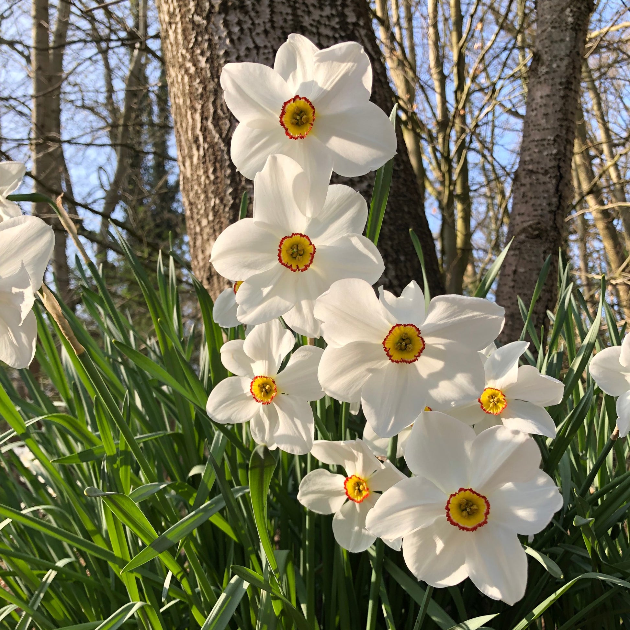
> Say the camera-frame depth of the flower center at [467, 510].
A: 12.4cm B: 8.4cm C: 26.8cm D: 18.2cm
C
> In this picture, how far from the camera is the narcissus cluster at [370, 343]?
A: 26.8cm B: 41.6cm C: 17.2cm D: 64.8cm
A
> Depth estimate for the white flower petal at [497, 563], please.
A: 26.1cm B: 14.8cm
A
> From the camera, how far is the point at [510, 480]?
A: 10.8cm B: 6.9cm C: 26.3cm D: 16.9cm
C
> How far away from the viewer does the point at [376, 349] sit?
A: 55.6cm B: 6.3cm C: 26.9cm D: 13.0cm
C
